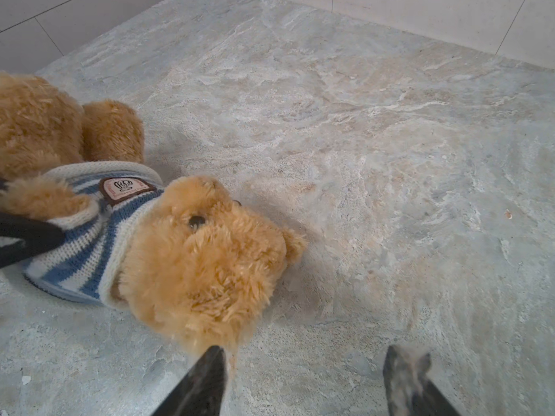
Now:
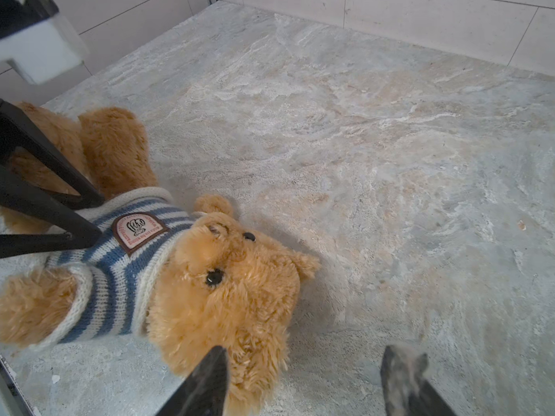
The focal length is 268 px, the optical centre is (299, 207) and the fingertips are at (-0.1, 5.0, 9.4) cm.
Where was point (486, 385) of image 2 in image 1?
[473, 373]
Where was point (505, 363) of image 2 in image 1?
[491, 351]
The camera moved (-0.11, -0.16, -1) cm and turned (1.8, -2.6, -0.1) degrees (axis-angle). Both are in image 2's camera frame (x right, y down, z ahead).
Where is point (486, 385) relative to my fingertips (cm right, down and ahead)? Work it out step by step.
Match in image 1: (473, 373)
Lens distortion: small
With the camera's turn undone = (473, 373) rotated by (-1.8, 2.6, 0.1) degrees = (494, 391)
Shift in x = 494 − 486 = 8 px, too small to triangulate
Depth by eye ≈ 22.1 cm
Right of the camera ≈ 15.5 cm
Down from the camera ≈ 13.7 cm
From the fingertips = (right, down, depth) − fingertips = (15.5, 13.7, 22.1) − (-0.1, 5.0, 9.4) = (15.6, 8.7, 12.7) cm
Between the fingers? no
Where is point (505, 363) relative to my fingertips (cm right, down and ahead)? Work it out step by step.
Match in image 1: (491, 351)
Lens distortion: small
With the camera's turn undone = (491, 351) rotated by (-1.8, 2.6, 0.1) degrees = (514, 368)
Shift in x = 514 − 505 = 9 px, too small to triangulate
Depth by eye ≈ 22.8 cm
Right of the camera ≈ 17.6 cm
Down from the camera ≈ 12.4 cm
From the fingertips = (right, down, depth) − fingertips = (17.6, 12.4, 22.8) − (-0.1, 5.0, 9.4) = (17.7, 7.4, 13.4) cm
Between the fingers? no
